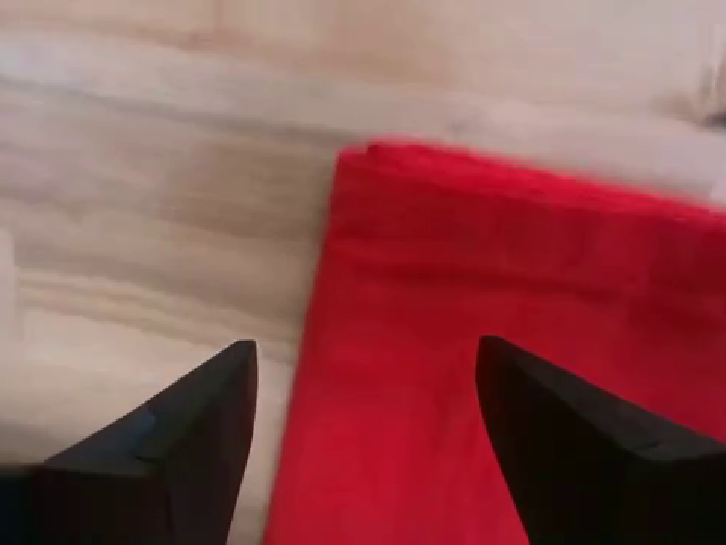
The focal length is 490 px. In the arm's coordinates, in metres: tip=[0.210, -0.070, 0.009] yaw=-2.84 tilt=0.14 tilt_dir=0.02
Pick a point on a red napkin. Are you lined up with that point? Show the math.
Red napkin: pixel (634, 285)
Where the gripper would land: (368, 328)
Gap right in the picture ≈ 0.060 m
Gap up in the picture ≈ 0.015 m
Picture right, in the arm's axes = (cos(yaw), sin(yaw)) = (cos(-2.84), sin(-2.84)) = (-0.955, -0.297)
Picture up, in the arm's axes = (-sin(yaw), cos(yaw)) = (0.297, -0.955)
Move = gap right · picture right + gap up · picture up = 0.060 · (-0.955, -0.297) + 0.015 · (0.297, -0.955) = (-0.053, -0.032) m
Target = tip + move = (0.210, -0.070) + (-0.053, -0.032) = (0.157, -0.102) m
Distance to move = √((-0.053)² + (-0.032)²) = 0.062 m
Lined up (within 0.02 m)? 0.062 ≥ 0.02, so no
